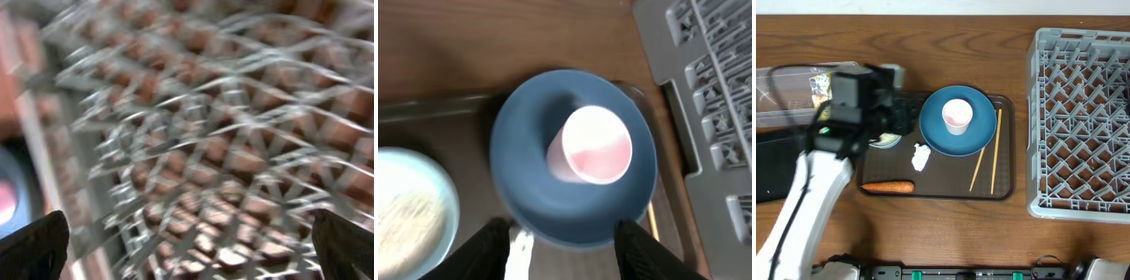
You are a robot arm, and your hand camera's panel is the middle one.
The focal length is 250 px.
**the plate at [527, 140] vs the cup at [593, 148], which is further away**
the plate

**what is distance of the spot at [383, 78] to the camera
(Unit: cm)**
approximately 27.0 cm

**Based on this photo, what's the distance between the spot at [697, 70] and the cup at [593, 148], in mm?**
approximately 222 mm

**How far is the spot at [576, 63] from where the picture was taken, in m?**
approximately 0.372 m

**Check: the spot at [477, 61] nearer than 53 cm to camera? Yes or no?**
yes

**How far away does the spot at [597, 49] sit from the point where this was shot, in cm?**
approximately 39.3 cm

